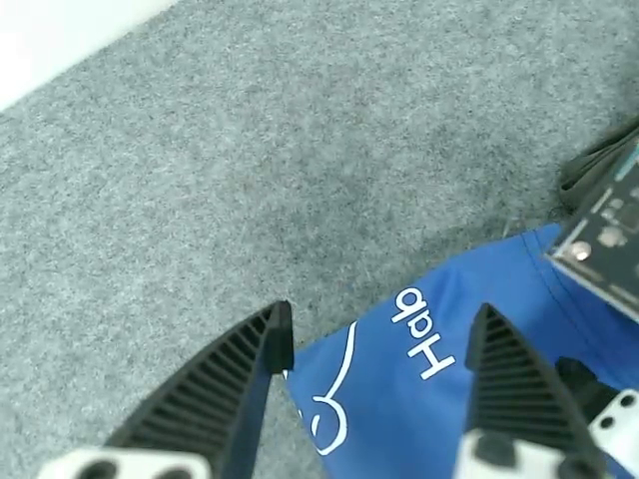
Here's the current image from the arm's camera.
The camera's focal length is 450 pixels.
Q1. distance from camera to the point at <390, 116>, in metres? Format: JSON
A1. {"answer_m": 0.299}

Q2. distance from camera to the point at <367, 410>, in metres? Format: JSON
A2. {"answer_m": 0.242}

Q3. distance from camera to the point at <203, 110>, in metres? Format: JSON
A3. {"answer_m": 0.307}

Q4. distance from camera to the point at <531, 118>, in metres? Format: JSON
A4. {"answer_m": 0.293}

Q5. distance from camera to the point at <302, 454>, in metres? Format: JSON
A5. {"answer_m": 0.244}

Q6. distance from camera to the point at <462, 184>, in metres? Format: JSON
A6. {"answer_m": 0.283}

